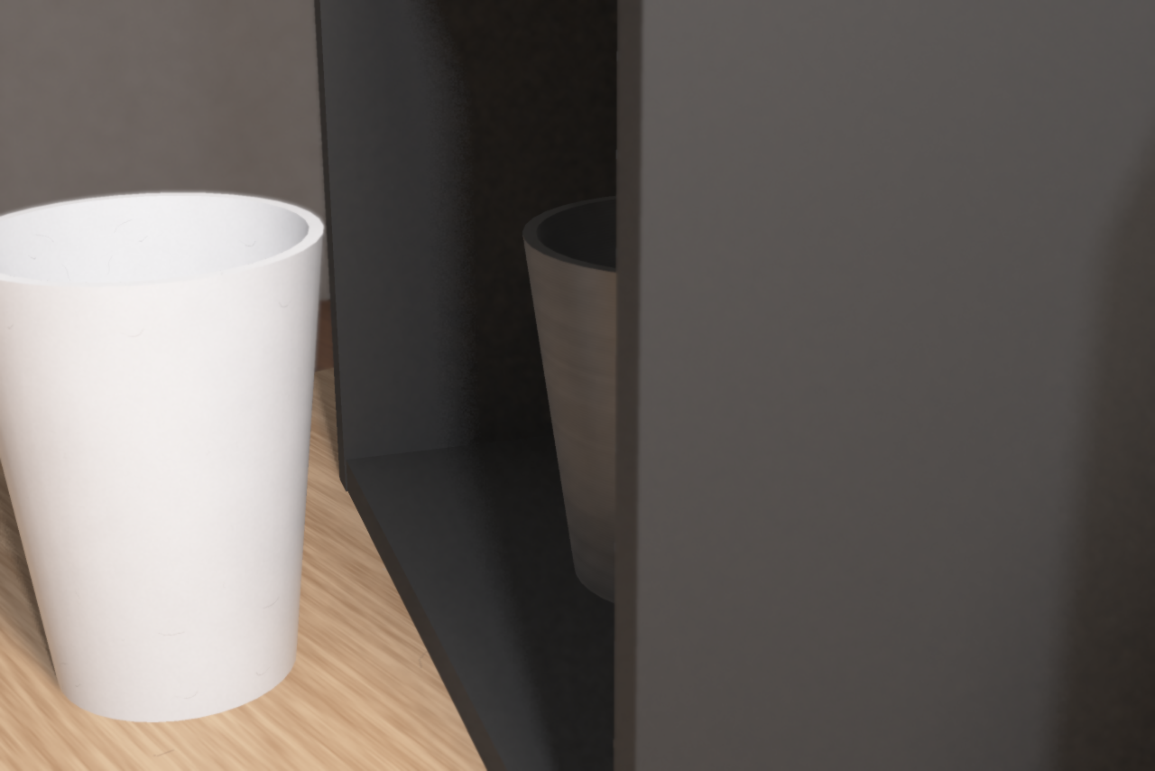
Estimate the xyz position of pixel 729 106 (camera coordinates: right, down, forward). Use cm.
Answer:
(1.9, -3.5, 22.0)

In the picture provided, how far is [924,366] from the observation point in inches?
9.51

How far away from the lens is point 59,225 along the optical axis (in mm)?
379

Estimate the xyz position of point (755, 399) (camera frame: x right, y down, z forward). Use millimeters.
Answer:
(24, 2, 235)

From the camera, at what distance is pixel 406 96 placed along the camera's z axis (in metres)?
0.448

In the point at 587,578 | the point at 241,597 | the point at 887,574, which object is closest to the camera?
the point at 887,574

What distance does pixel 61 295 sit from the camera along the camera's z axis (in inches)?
12.64

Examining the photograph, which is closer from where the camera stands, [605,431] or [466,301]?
[605,431]

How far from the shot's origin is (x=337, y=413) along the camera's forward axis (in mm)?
479

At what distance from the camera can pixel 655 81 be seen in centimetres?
21.6

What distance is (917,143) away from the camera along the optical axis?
0.230 meters

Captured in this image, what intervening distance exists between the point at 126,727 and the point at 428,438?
0.142 metres

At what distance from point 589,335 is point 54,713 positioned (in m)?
0.139

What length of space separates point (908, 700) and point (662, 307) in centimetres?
7.7

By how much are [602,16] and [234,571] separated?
18.6cm

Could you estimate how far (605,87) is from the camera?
46.4 centimetres

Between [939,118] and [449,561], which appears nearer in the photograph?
[939,118]
